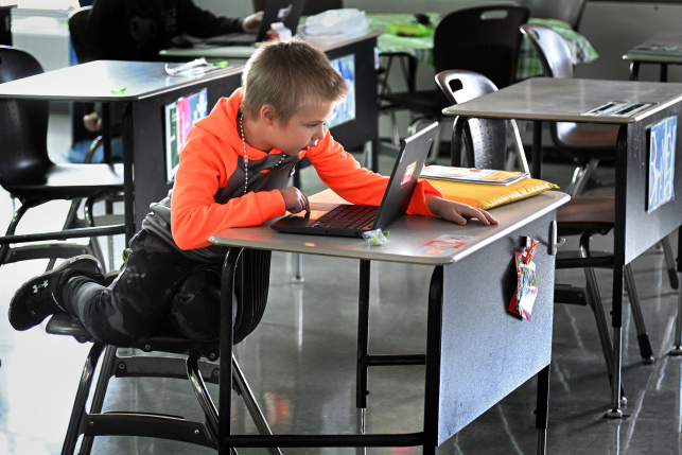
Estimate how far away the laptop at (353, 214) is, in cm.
338.1
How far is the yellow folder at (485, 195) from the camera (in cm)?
385.0
